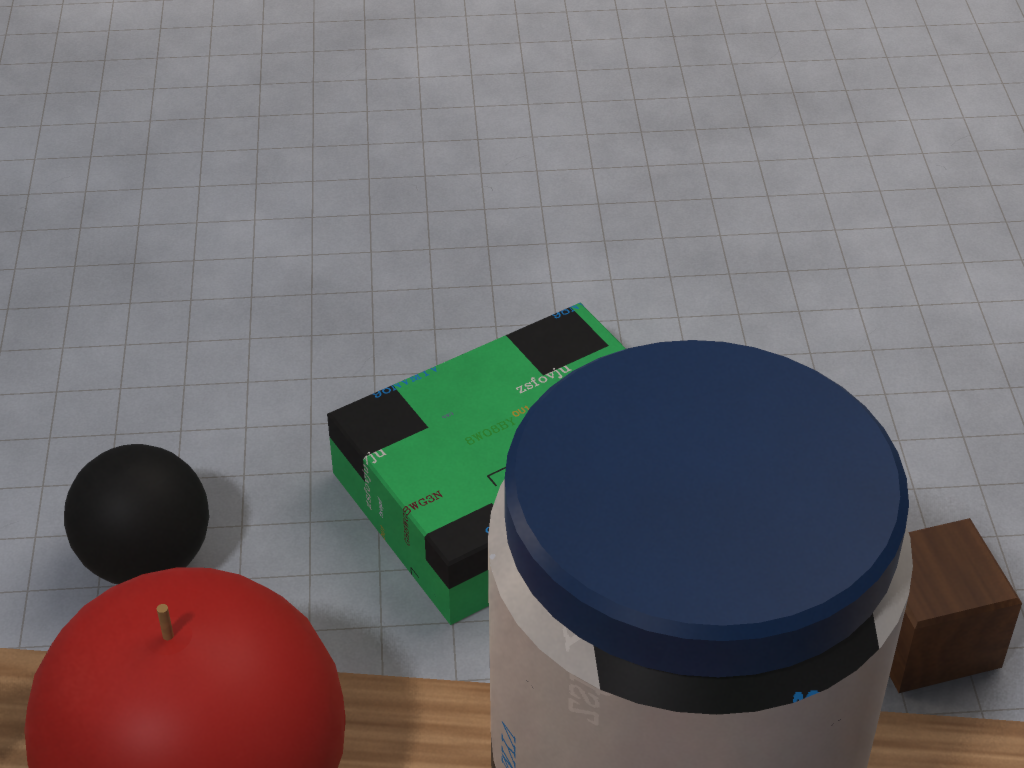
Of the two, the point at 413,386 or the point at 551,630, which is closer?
the point at 551,630

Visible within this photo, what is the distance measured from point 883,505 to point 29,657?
0.258 m

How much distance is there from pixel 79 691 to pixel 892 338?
11.64 inches

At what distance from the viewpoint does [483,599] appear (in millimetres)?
512

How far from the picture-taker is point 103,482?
0.498 m

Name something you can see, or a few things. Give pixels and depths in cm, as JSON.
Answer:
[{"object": "jar", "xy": [695, 567], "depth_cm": 34.2}, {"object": "ball", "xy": [135, 513], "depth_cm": 49.5}]

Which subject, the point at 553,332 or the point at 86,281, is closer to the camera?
the point at 553,332

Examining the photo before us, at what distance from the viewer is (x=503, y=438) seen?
1.722ft

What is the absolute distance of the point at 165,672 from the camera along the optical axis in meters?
0.414

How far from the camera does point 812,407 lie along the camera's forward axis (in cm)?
37.1

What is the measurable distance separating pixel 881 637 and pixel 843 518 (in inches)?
0.98

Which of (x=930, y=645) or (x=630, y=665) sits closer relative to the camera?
(x=630, y=665)

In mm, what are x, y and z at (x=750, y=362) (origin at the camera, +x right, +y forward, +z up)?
(49, 381, 4)

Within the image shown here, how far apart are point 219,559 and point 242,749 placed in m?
0.123

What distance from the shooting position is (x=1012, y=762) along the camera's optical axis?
0.478 meters

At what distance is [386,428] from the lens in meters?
0.528

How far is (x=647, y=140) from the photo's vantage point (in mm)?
668

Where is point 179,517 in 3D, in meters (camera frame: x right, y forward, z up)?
(-0.091, 0.500, -0.036)
